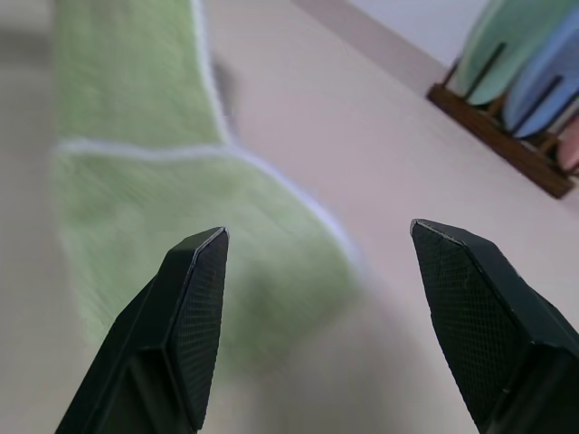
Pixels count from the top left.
Comparing how far the spot at <195, 344> and the spot at <516, 76> are from the camera, the nearer is the spot at <195, 344>.
The depth at the spot at <465, 88> is forty-three centimetres.
The spot at <217, 336> has a depth from the camera of nine centimetres.
distance from the spot at <465, 88> to the spot at <173, 286> is roughly forty-seven centimetres
The spot at <173, 286> lies at roughly seven centimetres from the camera.
As the crow flies, the spot at <456, 354> to the spot at <217, 336> is six centimetres.
The spot at <198, 405> lies at roughly seven centimetres from the camera.
